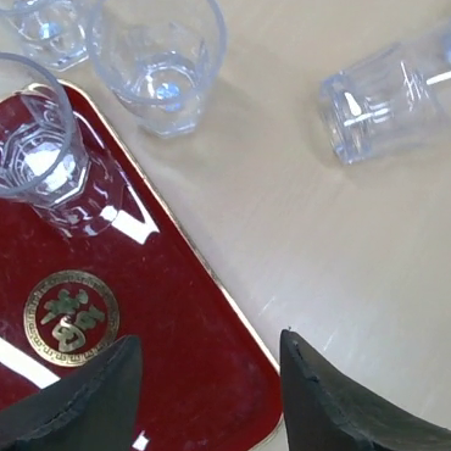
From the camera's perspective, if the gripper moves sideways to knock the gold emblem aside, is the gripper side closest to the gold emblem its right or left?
left
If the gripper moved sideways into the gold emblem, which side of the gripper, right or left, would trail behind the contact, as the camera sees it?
right
